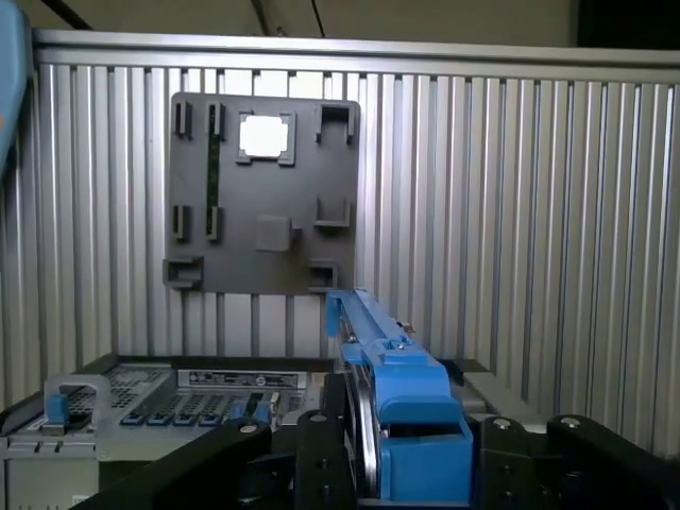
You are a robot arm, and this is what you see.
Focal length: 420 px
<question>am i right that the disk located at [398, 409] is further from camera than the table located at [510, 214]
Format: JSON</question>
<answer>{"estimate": false}</answer>
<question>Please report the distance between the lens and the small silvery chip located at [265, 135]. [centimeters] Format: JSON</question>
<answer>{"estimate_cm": 44.3}</answer>
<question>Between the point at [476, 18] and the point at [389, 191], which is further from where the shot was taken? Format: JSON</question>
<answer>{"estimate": "point at [476, 18]"}</answer>
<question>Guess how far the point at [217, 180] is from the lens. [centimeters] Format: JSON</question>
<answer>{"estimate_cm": 44.9}</answer>
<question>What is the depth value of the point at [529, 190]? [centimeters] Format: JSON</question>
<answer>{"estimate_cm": 47.8}</answer>
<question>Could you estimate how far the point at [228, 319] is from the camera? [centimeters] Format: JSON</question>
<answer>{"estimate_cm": 47.1}</answer>
